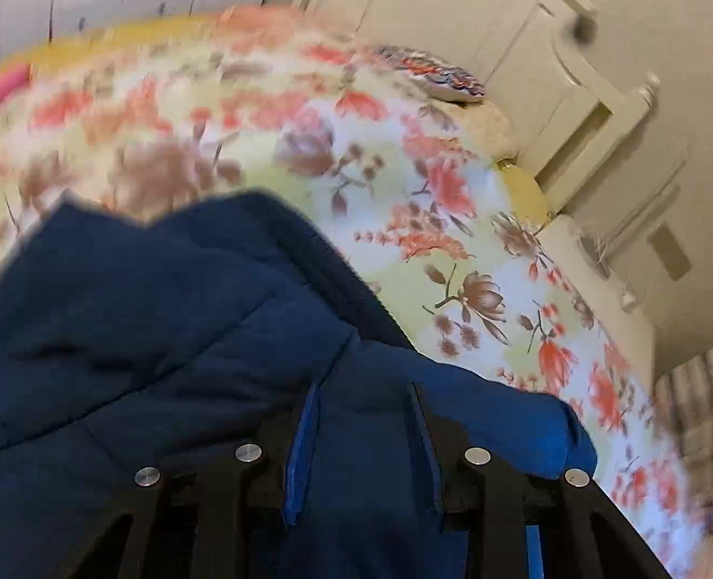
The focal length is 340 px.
pixel of the flowered quilt	(464,233)
depth reading for point (347,380)	0.13 m
range to point (376,288)	0.27 m
